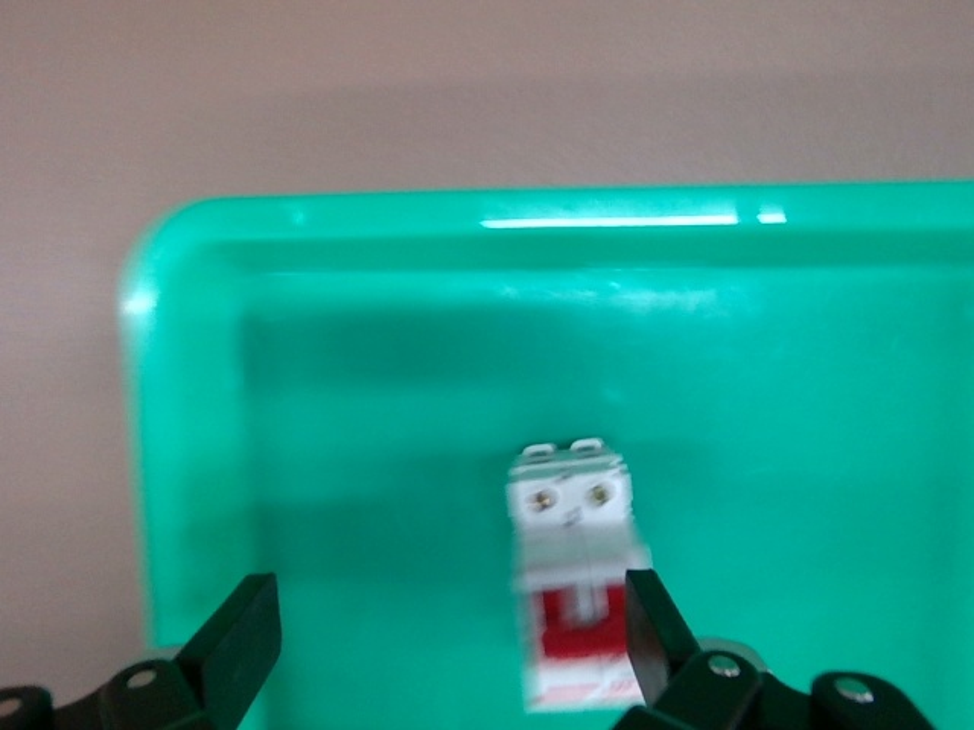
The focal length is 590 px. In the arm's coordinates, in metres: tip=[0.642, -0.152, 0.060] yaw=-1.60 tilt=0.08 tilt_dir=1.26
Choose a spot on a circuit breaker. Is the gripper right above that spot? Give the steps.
Circuit breaker: pixel (571, 587)
Spot straight below the gripper: (473, 506)
Error right in the picture ≈ 0.033 m
Error up in the picture ≈ -0.004 m
Picture right, in the arm's axes = (cos(yaw), sin(yaw)) = (cos(-1.60), sin(-1.60)) = (-0.029, -1.000)
Picture up, in the arm's axes = (-sin(yaw), cos(yaw)) = (1.000, -0.029)
Move = error right * picture right + error up * picture up = 0.033 * (-0.029, -1.000) + (-0.004) * (1.000, -0.029) = (-0.005, -0.033) m
Goal = tip + move = (0.642, -0.152) + (-0.005, -0.033) = (0.637, -0.185) m
Distance to move = sqrt((-0.005)^2 + (-0.033)^2) = 0.033 m
Lined up (within 0.02 m)? 0.033 >= 0.02, so no
